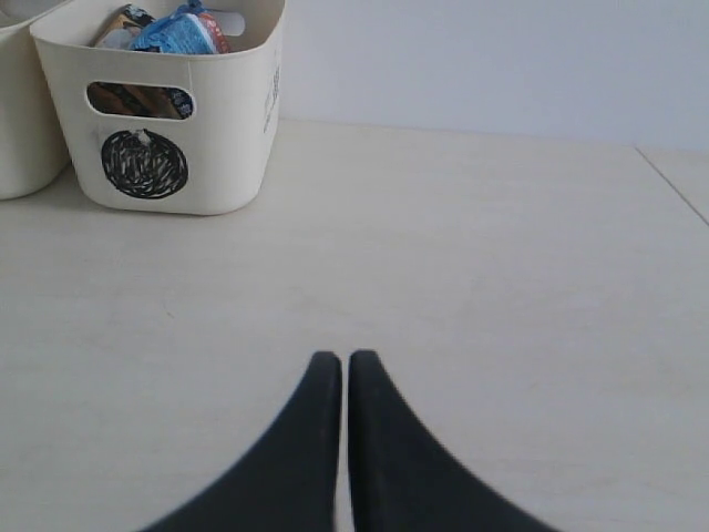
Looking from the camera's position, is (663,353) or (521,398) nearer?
(521,398)

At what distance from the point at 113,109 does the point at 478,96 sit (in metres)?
0.396

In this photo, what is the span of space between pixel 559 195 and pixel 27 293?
477 millimetres

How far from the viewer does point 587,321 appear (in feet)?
1.318

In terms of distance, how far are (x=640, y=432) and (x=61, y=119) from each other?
18.08 inches

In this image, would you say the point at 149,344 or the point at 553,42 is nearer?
the point at 149,344

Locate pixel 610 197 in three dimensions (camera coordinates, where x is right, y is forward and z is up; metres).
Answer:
(0.262, 0.559, 0.047)

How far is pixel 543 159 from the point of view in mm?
624

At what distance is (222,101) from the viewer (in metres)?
0.410

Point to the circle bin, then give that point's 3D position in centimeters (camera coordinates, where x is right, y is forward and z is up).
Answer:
(238, 133), at (-9.1, 43.7, 8.8)

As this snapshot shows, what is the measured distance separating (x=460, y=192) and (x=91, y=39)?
373mm

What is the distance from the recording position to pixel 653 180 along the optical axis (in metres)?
0.599

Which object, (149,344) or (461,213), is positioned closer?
(149,344)

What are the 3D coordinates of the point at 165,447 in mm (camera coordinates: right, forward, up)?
(-100, 296, -109)

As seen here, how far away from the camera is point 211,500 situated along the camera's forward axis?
0.211 feet

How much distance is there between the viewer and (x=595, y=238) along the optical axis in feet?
1.618

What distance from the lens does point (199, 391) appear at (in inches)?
12.83

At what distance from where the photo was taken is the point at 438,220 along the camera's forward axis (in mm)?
501
